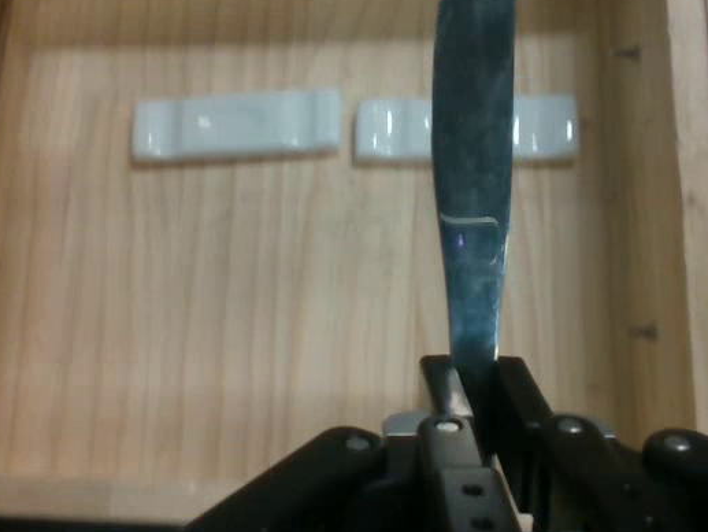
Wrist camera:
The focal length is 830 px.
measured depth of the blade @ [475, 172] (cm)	16.7
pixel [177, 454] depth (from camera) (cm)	41.1
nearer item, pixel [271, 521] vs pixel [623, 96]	pixel [271, 521]
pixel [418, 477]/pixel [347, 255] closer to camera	pixel [418, 477]
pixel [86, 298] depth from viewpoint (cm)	43.8
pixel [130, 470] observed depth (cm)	41.2
